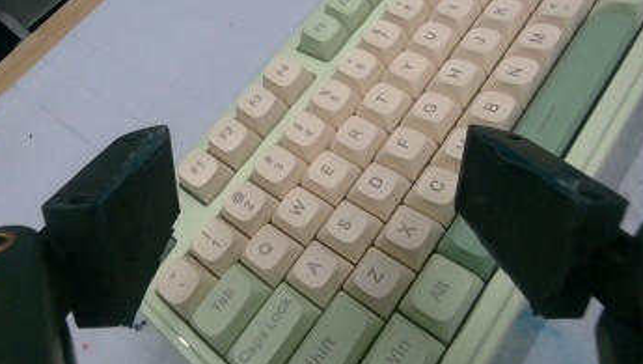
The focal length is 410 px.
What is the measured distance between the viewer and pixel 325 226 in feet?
0.48

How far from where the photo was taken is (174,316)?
5.75 inches

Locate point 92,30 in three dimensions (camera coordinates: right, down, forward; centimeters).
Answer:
(-18.8, -12.4, 31.7)

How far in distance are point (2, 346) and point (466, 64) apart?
0.17 meters

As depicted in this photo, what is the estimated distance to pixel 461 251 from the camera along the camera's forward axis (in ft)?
0.43

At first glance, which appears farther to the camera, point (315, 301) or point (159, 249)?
point (315, 301)

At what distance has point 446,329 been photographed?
0.404 feet

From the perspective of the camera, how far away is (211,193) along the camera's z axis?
163 mm

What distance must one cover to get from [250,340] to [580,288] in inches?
3.72

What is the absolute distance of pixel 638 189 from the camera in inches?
6.05

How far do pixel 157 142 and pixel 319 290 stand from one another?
72mm

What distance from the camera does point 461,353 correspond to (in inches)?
4.85

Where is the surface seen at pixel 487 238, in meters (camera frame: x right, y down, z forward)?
(0.039, 0.013, 0.098)

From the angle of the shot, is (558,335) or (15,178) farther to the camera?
(15,178)

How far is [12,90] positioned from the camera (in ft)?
1.00

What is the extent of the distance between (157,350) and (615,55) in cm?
21.5

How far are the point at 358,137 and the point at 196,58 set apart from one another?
0.510 feet

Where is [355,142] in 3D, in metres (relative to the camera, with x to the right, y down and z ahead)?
(0.013, -0.015, 0.158)

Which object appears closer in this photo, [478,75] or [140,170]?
[140,170]

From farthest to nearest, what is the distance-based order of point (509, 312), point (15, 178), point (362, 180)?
1. point (15, 178)
2. point (362, 180)
3. point (509, 312)

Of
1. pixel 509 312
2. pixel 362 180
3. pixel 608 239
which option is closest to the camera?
pixel 608 239

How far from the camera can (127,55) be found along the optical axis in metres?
0.29

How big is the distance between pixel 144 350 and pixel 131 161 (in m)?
0.12
